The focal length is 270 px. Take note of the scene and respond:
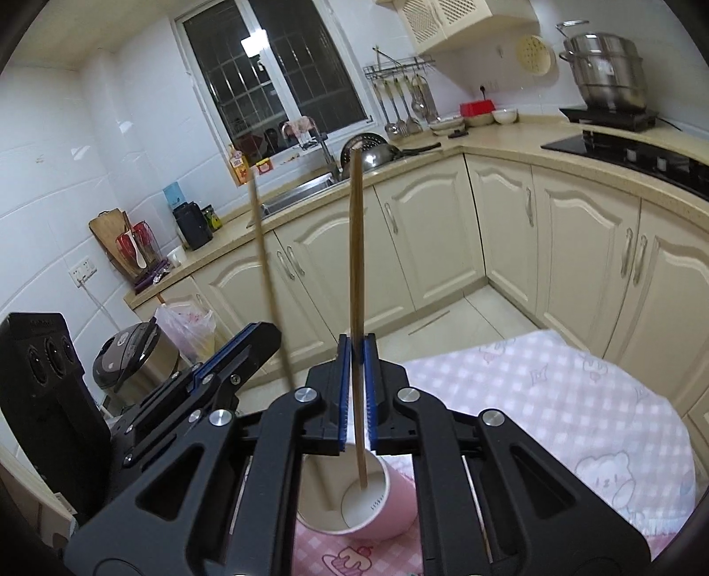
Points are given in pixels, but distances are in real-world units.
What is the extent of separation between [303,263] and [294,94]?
1064mm

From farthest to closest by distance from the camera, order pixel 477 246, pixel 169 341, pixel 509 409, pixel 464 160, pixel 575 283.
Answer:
pixel 477 246, pixel 464 160, pixel 169 341, pixel 575 283, pixel 509 409

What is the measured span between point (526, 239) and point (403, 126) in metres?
1.01

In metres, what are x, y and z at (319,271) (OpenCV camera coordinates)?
(-0.159, -0.007, 1.151)

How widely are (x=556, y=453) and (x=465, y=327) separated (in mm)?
1132

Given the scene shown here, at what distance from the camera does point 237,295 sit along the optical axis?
1.12 meters

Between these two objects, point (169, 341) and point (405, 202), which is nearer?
point (169, 341)

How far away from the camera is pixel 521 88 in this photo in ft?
3.34

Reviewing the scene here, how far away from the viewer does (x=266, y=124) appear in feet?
4.61

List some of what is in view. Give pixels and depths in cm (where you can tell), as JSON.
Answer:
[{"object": "checked tablecloth", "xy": [553, 398], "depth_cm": 21.9}, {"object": "pink cup", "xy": [377, 500]}]

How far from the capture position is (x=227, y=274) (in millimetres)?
1070

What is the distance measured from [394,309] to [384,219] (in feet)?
1.50

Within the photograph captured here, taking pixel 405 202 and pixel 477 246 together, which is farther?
pixel 477 246

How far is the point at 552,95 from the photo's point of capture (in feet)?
2.79

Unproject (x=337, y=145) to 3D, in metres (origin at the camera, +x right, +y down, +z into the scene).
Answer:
(-0.115, -0.749, 1.496)

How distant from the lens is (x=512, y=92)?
1.10m

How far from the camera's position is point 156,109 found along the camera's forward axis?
42.04 inches

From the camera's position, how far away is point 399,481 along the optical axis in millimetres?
159
